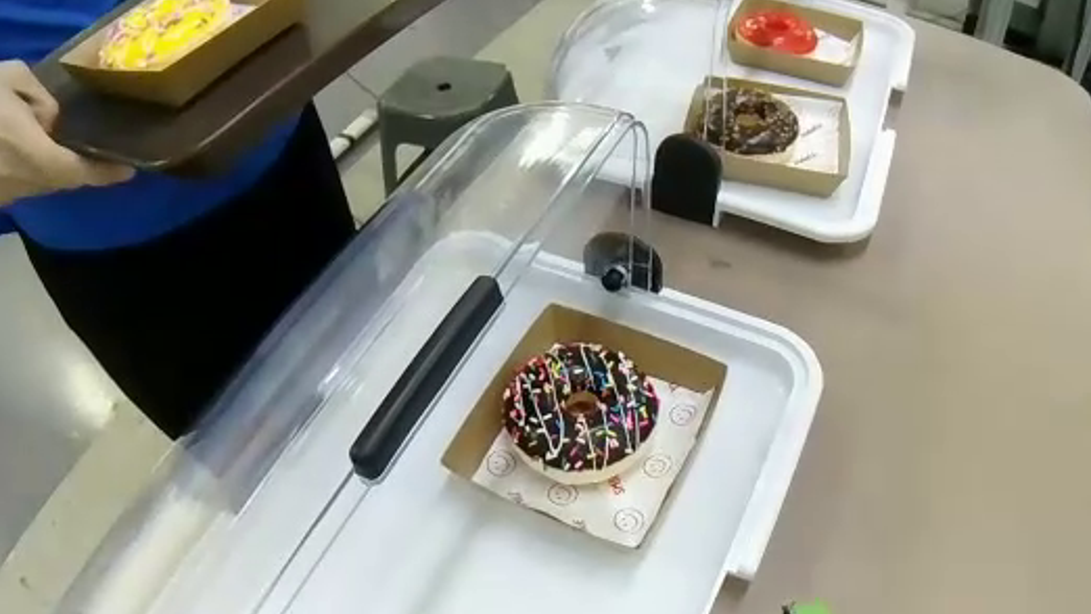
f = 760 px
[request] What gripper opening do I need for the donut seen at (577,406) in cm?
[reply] Measured across, the donut seen at (577,406) comes to 9.0cm.
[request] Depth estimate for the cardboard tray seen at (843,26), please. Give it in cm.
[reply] The depth of the cardboard tray seen at (843,26) is 75.3cm.
